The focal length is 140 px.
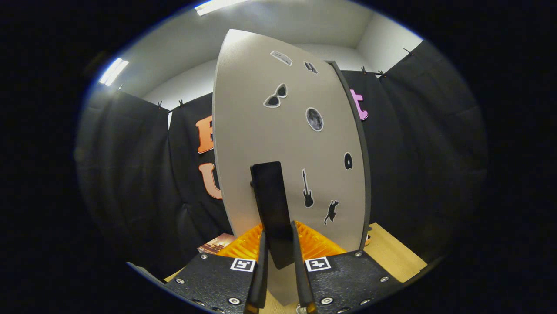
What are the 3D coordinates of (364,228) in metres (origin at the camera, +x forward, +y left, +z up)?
(0.341, -0.255, -0.231)

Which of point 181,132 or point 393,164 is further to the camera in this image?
point 181,132

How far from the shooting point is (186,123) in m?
0.92

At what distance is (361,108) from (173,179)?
150.3 cm

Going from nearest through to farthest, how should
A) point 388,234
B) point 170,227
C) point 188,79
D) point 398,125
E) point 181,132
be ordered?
1. point 388,234
2. point 170,227
3. point 398,125
4. point 181,132
5. point 188,79

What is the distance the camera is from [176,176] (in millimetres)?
855

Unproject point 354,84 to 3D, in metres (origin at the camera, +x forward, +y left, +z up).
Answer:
(0.841, -0.558, 0.689)

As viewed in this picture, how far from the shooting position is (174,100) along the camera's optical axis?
3.305 ft

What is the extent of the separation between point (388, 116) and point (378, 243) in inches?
38.51

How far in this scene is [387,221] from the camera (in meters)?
0.77

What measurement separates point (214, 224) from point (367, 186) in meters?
1.01

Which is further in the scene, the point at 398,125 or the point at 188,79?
the point at 188,79

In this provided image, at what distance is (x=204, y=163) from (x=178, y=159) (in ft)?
0.84

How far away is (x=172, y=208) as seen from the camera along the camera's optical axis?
75.9cm

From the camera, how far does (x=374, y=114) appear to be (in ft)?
2.69

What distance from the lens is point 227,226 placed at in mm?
862

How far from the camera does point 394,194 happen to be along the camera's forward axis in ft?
2.54

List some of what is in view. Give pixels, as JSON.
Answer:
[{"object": "light wooden tabletop", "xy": [391, 255]}, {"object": "flat black handle", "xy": [272, 205]}, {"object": "shoe cabinet door", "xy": [265, 131]}]
